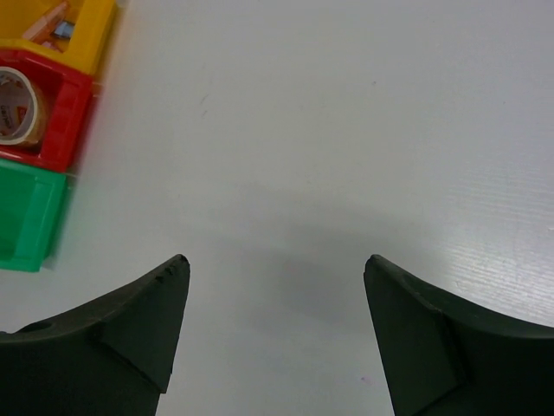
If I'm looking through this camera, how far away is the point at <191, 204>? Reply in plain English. The distance between the camera and the point at <191, 204> comes out to 14.2 inches.
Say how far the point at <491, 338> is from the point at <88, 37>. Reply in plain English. Taking depth into account, the point at <491, 338> and the point at <88, 37> are 19.1 inches apart.
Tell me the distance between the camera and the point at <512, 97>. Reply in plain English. From the viewpoint of this photo, the point at <512, 97> is 10.4 inches away.
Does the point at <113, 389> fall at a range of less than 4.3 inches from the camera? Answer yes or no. Yes
